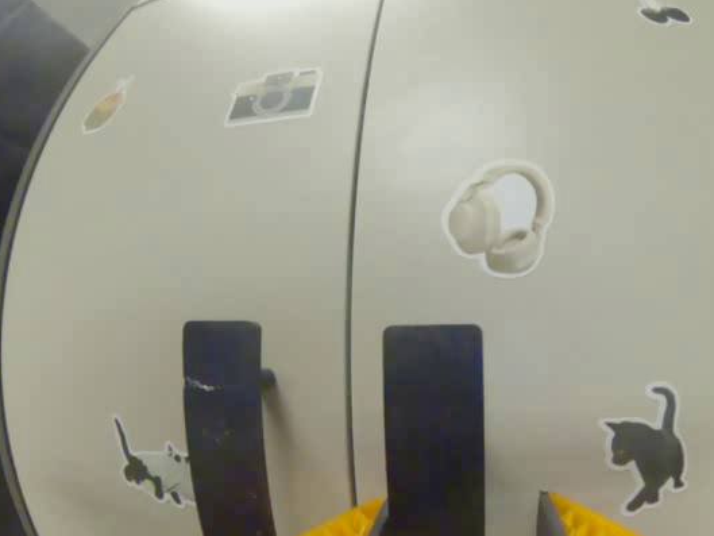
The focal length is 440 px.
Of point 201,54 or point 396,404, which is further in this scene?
point 201,54

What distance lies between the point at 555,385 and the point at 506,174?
0.097 meters

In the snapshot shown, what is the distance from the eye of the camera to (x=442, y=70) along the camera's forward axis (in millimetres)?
187

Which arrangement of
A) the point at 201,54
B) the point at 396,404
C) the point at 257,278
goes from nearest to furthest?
the point at 396,404
the point at 257,278
the point at 201,54

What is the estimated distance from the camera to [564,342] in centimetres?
14.0

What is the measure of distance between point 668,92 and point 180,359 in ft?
0.895

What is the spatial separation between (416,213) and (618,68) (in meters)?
0.135

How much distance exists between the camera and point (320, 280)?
0.175 m

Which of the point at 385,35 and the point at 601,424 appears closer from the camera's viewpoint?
the point at 601,424

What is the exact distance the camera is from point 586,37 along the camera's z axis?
173 millimetres

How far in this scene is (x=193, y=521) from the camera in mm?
165

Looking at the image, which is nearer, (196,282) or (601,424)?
(601,424)

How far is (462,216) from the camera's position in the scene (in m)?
0.164

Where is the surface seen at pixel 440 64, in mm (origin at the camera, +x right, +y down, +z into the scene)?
(34, -115, 188)

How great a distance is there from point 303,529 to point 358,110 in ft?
0.698

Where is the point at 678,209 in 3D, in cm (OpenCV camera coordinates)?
(12.8, -3.2, 13.9)

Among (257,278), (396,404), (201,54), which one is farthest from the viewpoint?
(201,54)

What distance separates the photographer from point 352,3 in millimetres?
220

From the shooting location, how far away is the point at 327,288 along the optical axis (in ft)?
0.568

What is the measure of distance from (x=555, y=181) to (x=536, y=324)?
0.067 metres

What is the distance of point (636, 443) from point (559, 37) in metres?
0.223

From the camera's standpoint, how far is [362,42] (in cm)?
20.6

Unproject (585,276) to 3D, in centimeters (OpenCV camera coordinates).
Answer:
(8.5, 0.2, 14.4)
